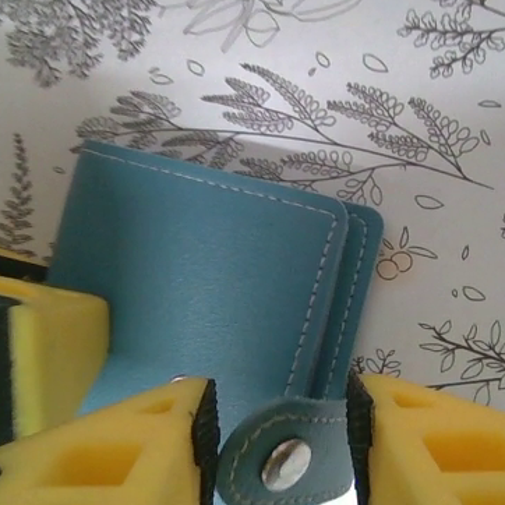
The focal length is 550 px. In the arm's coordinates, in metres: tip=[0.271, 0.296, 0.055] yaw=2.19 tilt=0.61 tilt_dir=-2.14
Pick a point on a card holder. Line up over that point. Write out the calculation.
Card holder: pixel (233, 278)
Going straight down, the gripper lands at: (292, 391)
Gap right in the picture ≈ -0.018 m
Gap up in the picture ≈ 0.020 m
Picture right, in the arm's axes = (cos(yaw), sin(yaw)) = (cos(2.19), sin(2.19)) = (-0.580, 0.814)
Picture up, in the arm's axes = (-sin(yaw), cos(yaw)) = (-0.814, -0.580)
Move = gap right * picture right + gap up * picture up = -0.018 * (-0.580, 0.814) + 0.020 * (-0.814, -0.580) = (-0.006, -0.026) m
New position = tip + move = (0.271, 0.296) + (-0.006, -0.026) = (0.265, 0.270) m
Length of the move = sqrt((-0.006)^2 + (-0.026)^2) = 0.027 m
Lined up to begin with (within 0.02 m)? 0.027 >= 0.02, so no
